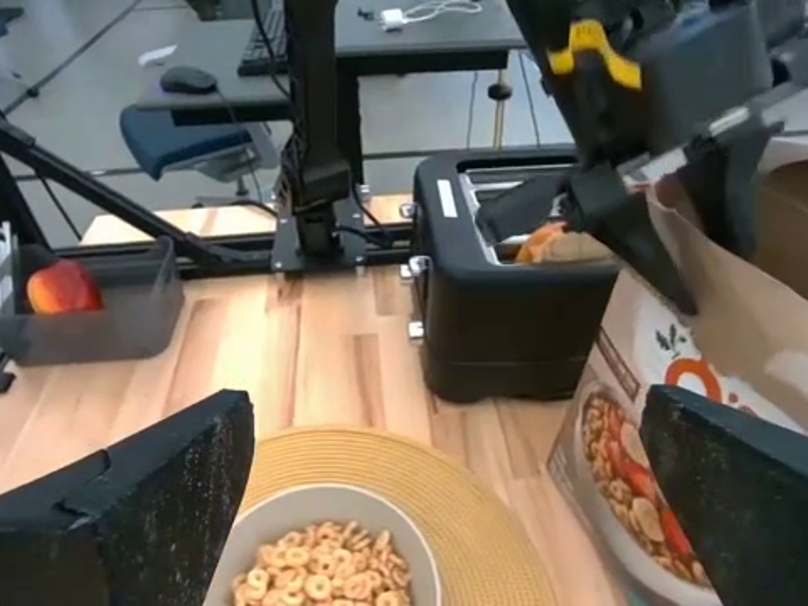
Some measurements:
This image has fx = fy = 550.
> In order to align with the cereal at pixel (x=334, y=564), should the arm translate left or right? Answer in JSON.
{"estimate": "left"}
> up or down in the picture so the gripper points at the cereal at pixel (x=334, y=564)
Answer in JSON.
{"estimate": "down"}
> Along the direction of approach, how far does the cereal at pixel (x=334, y=564) lie ahead of the tips? (Unit: inches) Roughly is fine. Answer in JSON.
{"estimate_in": 8}
